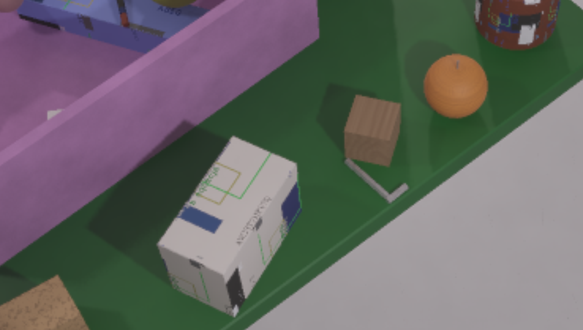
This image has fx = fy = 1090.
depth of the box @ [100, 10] Approx. 111.8 cm.
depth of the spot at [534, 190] Approx. 204.9 cm.
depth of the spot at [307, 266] Approx. 98.7 cm.
